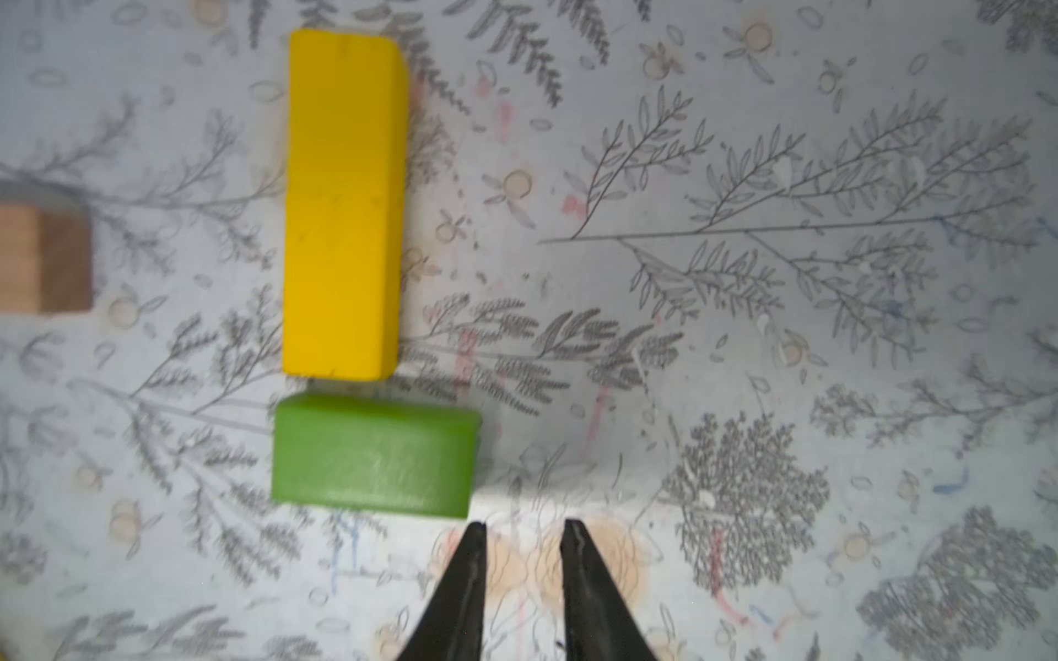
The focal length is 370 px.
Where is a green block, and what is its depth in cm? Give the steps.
Pixel: (361, 453)
Edges: (274, 444), (473, 466)
Size in pixels = √((473 − 274)² + (466 − 444)²) = 200 px
True size ≈ 5.9 cm
Distance from the camera = focal length × true size ÷ size in pixels = 370 × 5.9 ÷ 200 = 10.9 cm
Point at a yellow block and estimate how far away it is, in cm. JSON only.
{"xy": [347, 70], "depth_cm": 10.2}
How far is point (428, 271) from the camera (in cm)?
12.2
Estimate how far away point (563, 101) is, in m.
0.118
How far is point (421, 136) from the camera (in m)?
0.118
